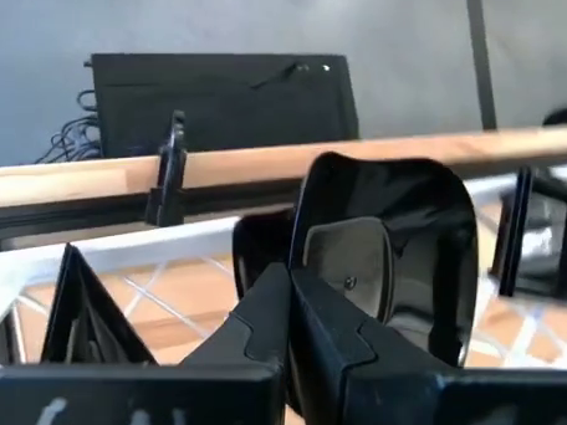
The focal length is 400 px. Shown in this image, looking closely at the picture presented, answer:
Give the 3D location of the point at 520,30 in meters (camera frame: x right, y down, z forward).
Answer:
(0.816, -0.630, 1.444)

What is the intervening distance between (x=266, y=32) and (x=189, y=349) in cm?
100.7

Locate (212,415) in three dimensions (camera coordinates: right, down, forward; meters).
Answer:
(-0.006, 0.018, 0.035)

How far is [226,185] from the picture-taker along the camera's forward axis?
0.29 metres

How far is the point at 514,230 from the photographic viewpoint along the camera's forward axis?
0.20 metres

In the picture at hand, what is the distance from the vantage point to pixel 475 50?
4.540 ft

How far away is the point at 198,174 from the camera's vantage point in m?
0.28

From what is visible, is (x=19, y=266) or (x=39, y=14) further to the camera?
(x=39, y=14)

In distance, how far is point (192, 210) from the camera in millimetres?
283

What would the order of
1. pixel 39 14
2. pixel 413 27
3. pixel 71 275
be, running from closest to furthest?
pixel 71 275
pixel 39 14
pixel 413 27

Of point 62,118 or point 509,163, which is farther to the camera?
point 62,118

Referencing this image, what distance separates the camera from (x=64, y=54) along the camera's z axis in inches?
34.75

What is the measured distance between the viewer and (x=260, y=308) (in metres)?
0.08

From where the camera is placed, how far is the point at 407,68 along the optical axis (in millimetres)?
1280

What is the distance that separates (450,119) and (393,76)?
0.24 m

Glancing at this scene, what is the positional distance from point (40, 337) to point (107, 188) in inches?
4.28

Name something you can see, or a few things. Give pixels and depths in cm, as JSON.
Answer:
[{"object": "glossy black plate", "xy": [403, 231], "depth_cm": 13.7}]

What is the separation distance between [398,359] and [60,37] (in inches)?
41.83
